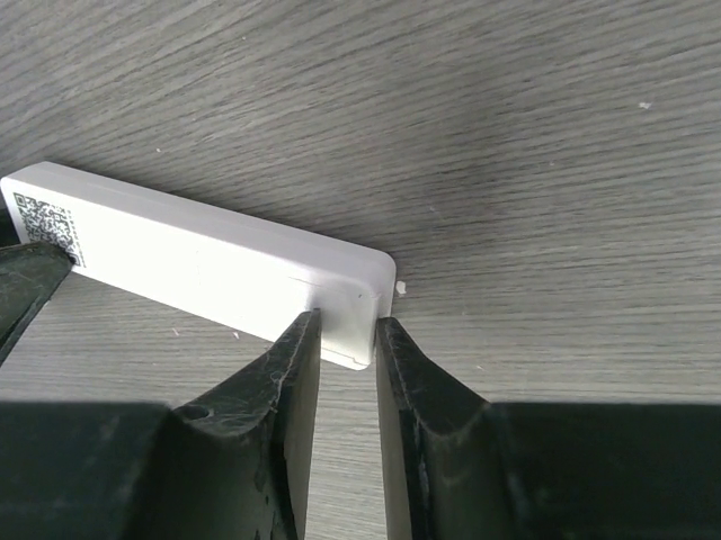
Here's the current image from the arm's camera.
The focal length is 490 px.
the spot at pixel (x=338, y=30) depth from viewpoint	12 centimeters
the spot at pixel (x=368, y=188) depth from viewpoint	14 centimeters
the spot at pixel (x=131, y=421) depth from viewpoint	3 centimeters
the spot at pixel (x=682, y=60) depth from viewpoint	10 centimeters
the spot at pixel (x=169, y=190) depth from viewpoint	18 centimeters
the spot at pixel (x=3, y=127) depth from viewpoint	19 centimeters
